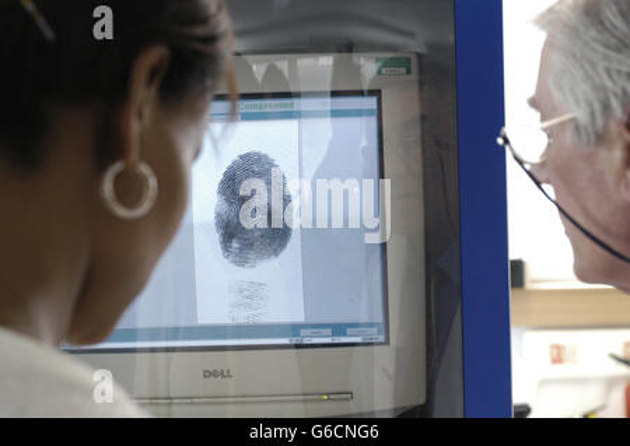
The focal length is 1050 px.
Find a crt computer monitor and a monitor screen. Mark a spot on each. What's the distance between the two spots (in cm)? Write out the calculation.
Crt computer monitor: at (305, 257), depth ≈ 99.7 cm
Monitor screen: at (273, 234), depth ≈ 99.5 cm
Gap in the image plane ≈ 3.8 cm
Depth gap = 99.7 − 99.5 = 0.2 cm
Straight-line distance = √(gap in the image plane² + depth gap²) = √(3.8² + 0.2²) = 3.8 cm
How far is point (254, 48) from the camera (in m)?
0.983
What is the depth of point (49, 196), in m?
0.864
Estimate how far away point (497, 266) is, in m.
1.040
